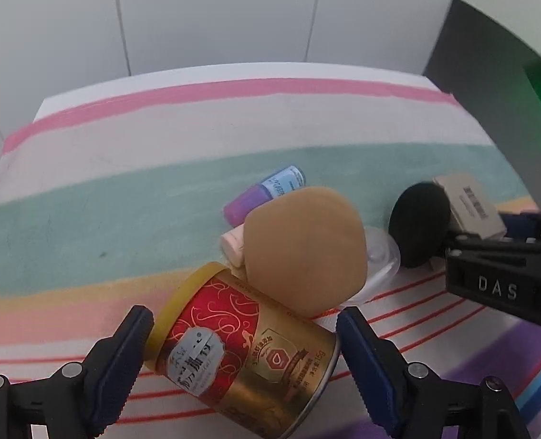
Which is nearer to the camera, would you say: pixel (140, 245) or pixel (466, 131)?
Pixel (140, 245).

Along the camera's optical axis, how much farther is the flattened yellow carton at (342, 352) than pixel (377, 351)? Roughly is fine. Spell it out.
Not in frame.

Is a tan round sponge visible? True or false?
True.

